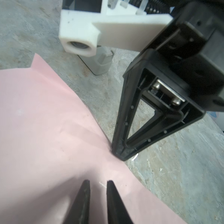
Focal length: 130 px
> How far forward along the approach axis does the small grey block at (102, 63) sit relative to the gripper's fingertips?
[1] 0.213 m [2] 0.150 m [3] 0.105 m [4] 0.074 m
1
